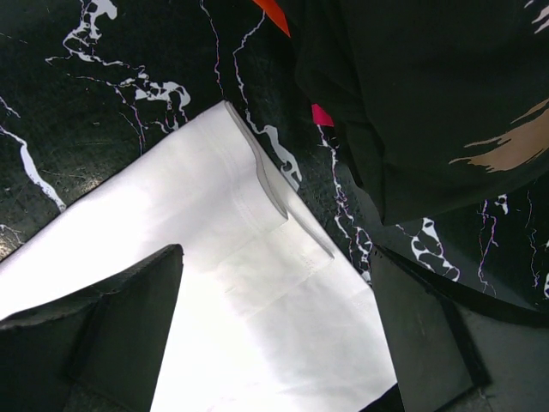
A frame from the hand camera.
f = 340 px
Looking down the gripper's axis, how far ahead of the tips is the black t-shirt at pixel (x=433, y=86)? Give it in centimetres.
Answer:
Roughly 3.2 centimetres ahead of the tips.
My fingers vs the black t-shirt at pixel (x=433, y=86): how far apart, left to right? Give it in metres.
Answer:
Around 0.059 metres to the right.
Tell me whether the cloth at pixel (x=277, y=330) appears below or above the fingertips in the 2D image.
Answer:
In the 2D image, the cloth at pixel (x=277, y=330) is below the fingertips.
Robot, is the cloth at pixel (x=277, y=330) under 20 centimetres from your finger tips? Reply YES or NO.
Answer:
YES
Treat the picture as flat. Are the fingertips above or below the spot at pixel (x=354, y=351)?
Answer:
The fingertips appear above the spot at pixel (x=354, y=351) in the picture.
